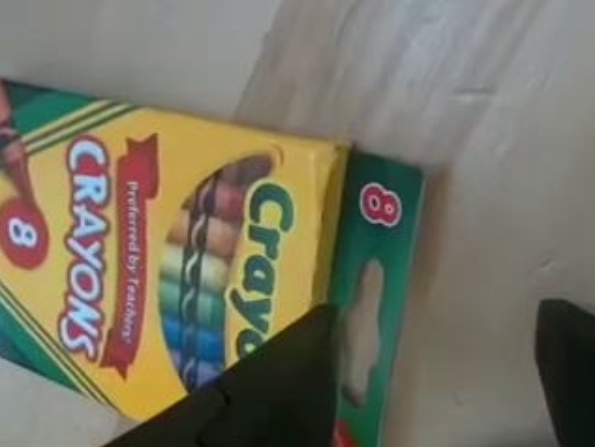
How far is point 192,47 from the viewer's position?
130 mm

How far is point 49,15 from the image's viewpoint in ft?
0.492

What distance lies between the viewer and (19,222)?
151 mm

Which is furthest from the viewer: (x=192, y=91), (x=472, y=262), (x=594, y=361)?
(x=192, y=91)

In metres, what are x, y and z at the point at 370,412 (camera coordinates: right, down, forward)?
(0.014, 0.037, 0.117)

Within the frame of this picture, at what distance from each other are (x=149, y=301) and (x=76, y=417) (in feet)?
0.192

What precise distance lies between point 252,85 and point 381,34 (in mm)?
29

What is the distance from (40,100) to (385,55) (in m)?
0.079

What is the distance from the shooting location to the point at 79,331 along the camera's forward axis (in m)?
0.147

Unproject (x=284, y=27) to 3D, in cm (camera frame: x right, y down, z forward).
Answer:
(-0.2, -3.7, 11.8)

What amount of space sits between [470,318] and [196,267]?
0.055 m

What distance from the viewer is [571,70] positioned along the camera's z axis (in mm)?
91

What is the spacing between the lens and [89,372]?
14.8 centimetres

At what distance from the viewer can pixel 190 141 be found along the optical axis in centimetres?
12.3

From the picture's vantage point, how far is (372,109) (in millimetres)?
111

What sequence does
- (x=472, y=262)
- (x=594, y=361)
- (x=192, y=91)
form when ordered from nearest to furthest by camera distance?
(x=594, y=361) → (x=472, y=262) → (x=192, y=91)

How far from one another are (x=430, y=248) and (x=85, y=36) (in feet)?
0.304

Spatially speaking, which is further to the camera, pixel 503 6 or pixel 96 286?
pixel 96 286

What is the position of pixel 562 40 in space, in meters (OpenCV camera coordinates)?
(0.042, -0.029, 0.091)

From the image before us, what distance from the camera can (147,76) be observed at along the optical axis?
138mm

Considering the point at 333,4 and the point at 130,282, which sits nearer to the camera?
the point at 333,4

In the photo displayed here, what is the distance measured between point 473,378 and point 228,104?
73mm
